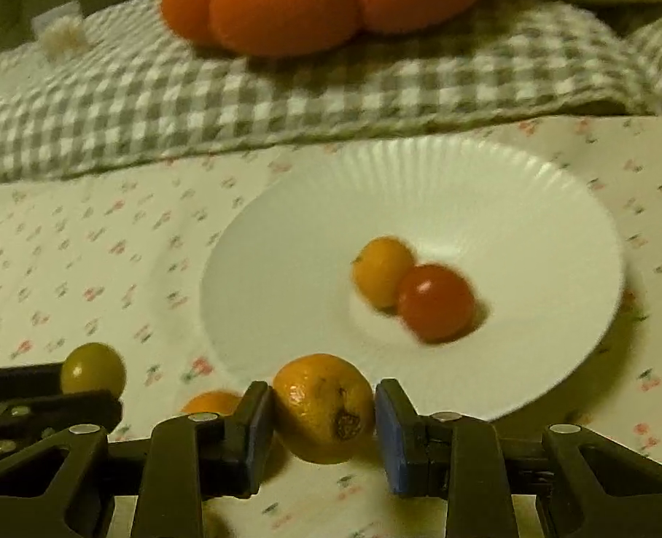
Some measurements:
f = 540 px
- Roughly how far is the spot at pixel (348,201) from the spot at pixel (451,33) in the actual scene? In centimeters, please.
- Somewhere around 21 cm.
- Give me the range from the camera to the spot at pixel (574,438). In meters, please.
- Looks like 0.09 m.
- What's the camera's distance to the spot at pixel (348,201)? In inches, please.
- Close to 13 in.
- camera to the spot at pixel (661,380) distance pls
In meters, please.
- It's 0.22 m away.
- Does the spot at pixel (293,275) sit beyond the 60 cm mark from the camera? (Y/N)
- N.
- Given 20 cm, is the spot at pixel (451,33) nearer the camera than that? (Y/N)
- N.
